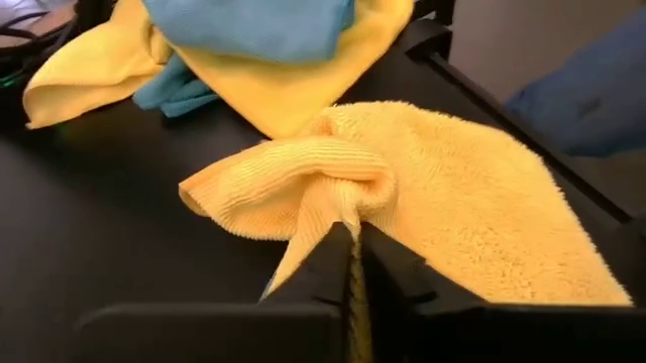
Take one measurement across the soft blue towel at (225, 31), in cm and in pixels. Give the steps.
Physical size: about 12.1 cm
Endpoints: (162, 31), (340, 31)
Size in the image = 340 - 162 = 178 px
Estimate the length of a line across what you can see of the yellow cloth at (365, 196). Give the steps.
Physical size: about 17.7 cm
Endpoints: (180, 187), (570, 208)
Size in the image = sqrt((570 - 180)^2 + (208 - 187)^2) = 391 px
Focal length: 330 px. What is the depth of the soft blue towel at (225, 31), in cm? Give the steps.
Distance = focal length * physical size / size in the image = 330 * 12.1 / 178 = 22.4 cm
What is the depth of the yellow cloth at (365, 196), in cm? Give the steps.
Distance = focal length * physical size / size in the image = 330 * 17.7 / 391 = 14.9 cm
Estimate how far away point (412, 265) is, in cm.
7.2
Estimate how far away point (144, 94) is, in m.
0.243
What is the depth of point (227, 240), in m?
0.198
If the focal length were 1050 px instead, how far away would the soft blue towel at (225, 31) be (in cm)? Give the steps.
Distance = focal length * physical size / size in the image = 1050 * 12.1 / 178 = 71.4 cm
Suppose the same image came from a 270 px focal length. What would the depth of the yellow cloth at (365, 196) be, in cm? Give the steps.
Distance = focal length * physical size / size in the image = 270 * 17.7 / 391 = 12.2 cm
